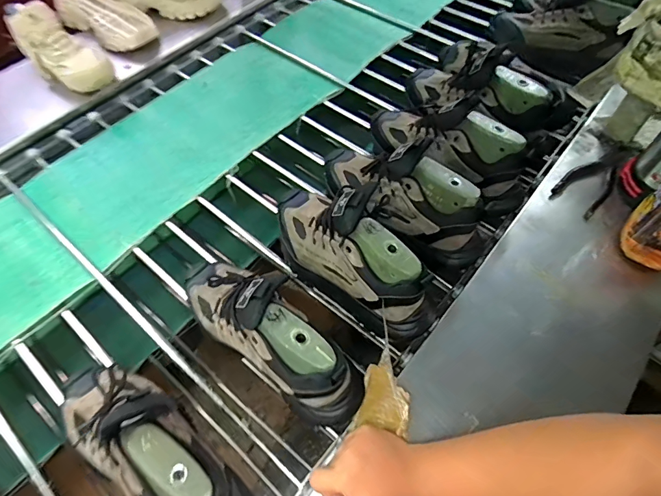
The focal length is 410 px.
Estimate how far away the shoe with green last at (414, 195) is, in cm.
64.2
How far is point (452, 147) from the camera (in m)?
0.634
